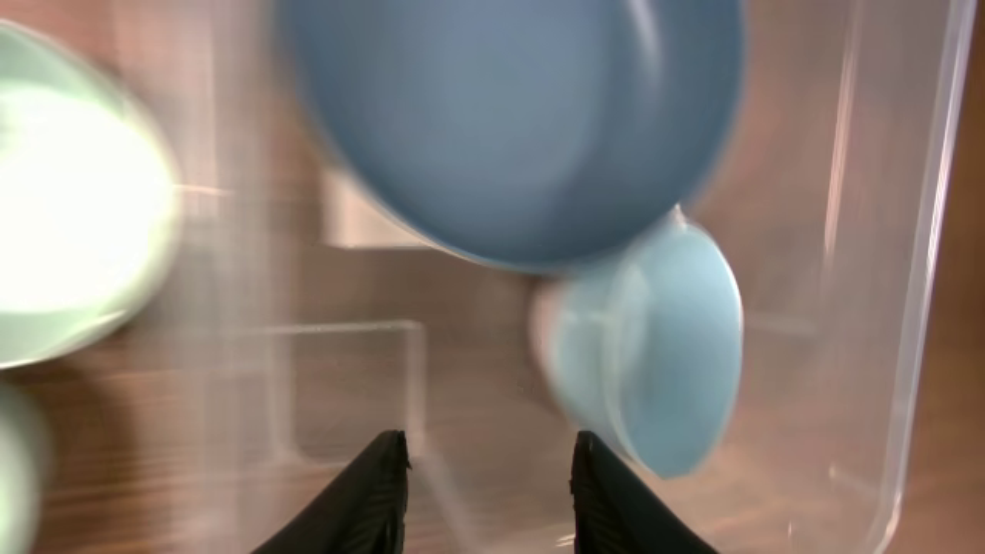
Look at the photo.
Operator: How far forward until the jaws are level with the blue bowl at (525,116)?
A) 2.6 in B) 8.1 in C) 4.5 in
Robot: B) 8.1 in
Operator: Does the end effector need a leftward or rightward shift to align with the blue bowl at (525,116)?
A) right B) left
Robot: A) right
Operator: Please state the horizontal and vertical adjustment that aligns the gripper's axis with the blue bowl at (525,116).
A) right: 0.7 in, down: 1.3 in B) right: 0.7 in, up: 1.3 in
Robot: B) right: 0.7 in, up: 1.3 in
